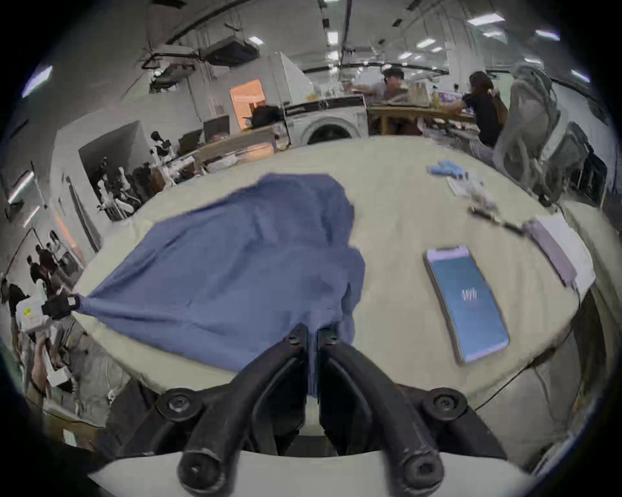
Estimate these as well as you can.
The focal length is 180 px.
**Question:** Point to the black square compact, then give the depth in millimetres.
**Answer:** can't see any black square compact

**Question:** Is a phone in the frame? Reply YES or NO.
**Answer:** YES

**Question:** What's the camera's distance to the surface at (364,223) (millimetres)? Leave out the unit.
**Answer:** 295

